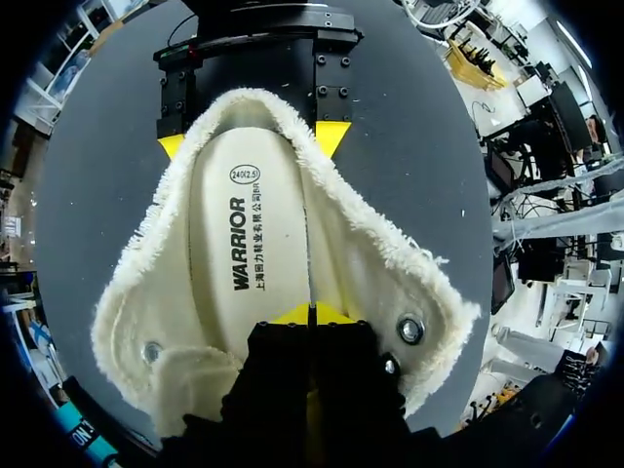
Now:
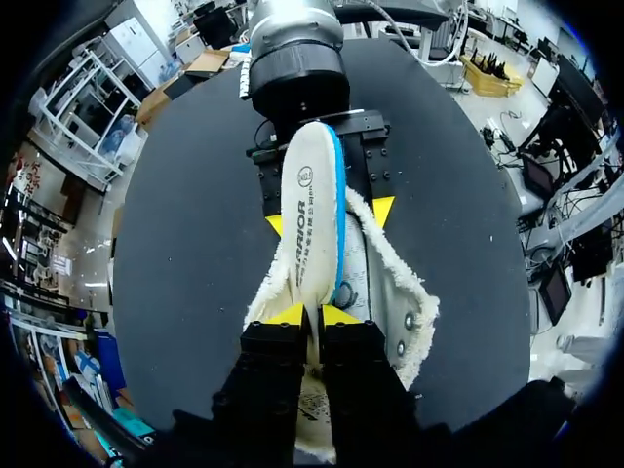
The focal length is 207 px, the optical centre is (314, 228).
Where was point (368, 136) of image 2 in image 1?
[326, 35]
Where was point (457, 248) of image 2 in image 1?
[422, 214]
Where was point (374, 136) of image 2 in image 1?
[336, 37]
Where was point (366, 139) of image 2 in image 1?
[321, 40]
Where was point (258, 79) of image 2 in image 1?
out of view
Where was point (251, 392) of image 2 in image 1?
on the gripper
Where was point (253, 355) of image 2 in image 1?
on the gripper
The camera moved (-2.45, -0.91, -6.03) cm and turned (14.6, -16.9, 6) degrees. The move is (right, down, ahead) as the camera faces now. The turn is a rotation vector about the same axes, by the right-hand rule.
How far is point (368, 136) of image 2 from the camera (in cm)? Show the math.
Same point in image 1: (326, 35)
Lens distortion: too large to triangulate
Depth ≈ 15.5 cm
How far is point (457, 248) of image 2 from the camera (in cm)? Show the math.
Same point in image 1: (422, 214)
Lens distortion: too large to triangulate
Depth ≈ 17.4 cm
